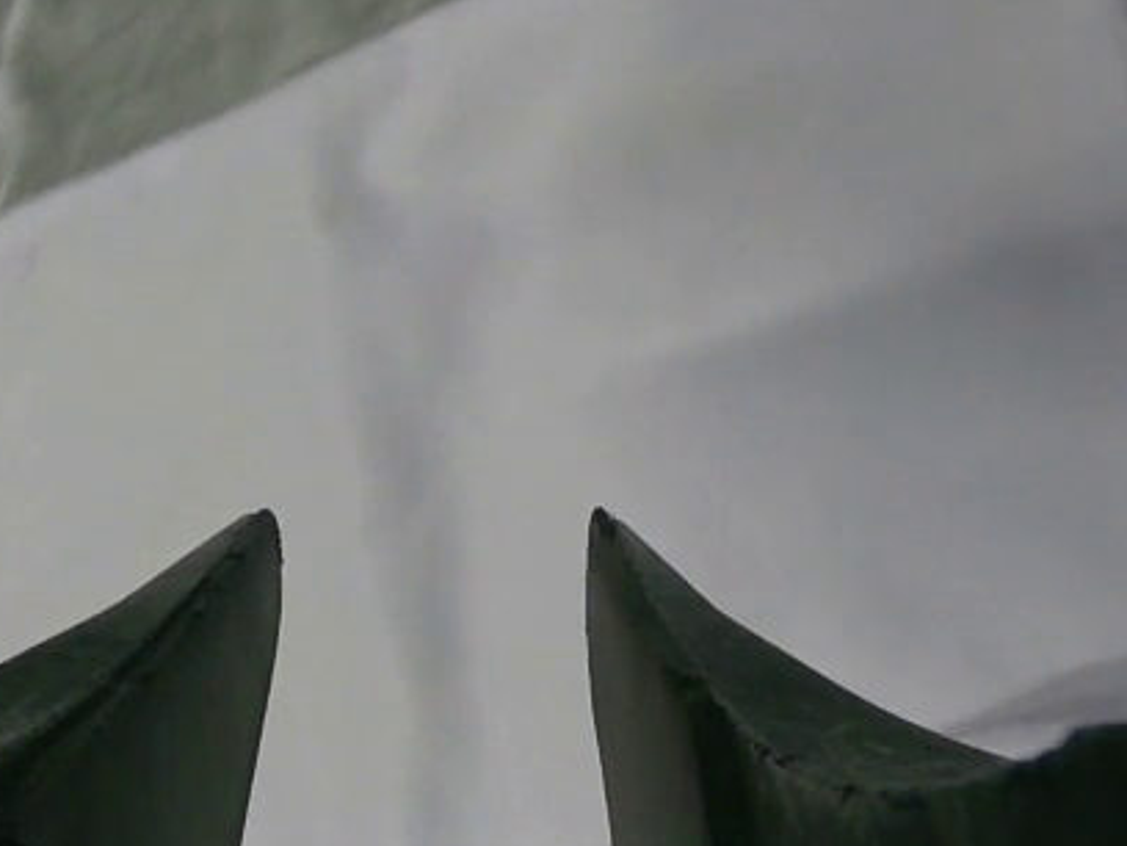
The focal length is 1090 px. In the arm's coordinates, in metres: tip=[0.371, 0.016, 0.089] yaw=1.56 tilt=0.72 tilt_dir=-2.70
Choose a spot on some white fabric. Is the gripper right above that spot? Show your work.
White fabric: pixel (761, 228)
Where the gripper would land: (581, 418)
Offset right in the picture ≈ 0.033 m
Offset up in the picture ≈ 0.038 m
Picture right, in the arm's axes = (cos(yaw), sin(yaw)) = (cos(1.56), sin(1.56)) = (0.011, 1.000)
Picture up, in the arm's axes = (-sin(yaw), cos(yaw)) = (-1.000, 0.011)
Move = offset right × picture right + offset up × picture up = 0.033 × (0.011, 1.000) + 0.038 × (-1.000, 0.011) = (-0.038, 0.033) m
Target = tip + move = (0.371, 0.016) + (-0.038, 0.033) = (0.333, 0.049) m
Length of the move = √((-0.038)² + 0.033²) = 0.050 m
Lined up (within 0.02 m)? 0.050 ≥ 0.02, so no
